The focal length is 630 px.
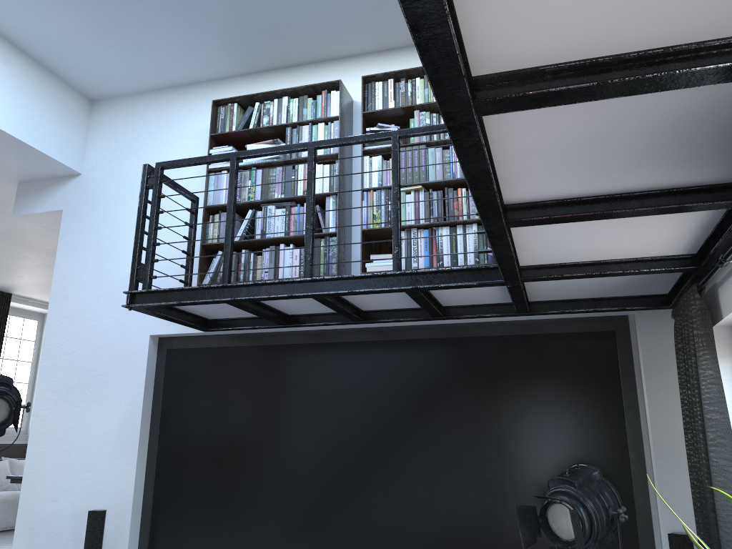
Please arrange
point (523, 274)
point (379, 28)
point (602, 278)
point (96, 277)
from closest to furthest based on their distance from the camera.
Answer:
point (523, 274), point (602, 278), point (379, 28), point (96, 277)

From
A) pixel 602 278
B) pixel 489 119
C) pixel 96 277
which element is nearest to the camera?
pixel 489 119

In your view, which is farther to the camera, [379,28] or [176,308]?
[379,28]

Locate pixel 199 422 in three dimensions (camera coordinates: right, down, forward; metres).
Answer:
(-1.20, 1.24, 4.56)

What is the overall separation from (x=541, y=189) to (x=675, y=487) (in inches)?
90.5

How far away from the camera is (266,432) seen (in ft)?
14.4

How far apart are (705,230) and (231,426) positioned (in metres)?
3.28

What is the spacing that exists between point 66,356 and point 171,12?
2706 mm

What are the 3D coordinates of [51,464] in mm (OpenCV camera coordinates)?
(-2318, 1588, 4673)

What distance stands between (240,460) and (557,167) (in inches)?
130

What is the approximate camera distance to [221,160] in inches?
152

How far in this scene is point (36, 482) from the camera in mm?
4670

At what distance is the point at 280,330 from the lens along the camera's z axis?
4.53 metres

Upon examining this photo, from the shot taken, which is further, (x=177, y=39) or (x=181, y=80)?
(x=181, y=80)

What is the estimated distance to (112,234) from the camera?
5105 mm

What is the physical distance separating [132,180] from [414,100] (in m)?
2.44

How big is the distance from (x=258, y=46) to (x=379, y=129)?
4.13 feet

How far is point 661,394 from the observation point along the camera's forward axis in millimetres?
3646

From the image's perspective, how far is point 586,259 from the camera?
3.02 meters

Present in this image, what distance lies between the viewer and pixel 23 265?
8.22 m

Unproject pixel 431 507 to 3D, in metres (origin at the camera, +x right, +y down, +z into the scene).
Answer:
(0.41, 1.61, 3.94)

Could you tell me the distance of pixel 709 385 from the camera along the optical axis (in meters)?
2.82

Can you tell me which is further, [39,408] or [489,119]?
[39,408]
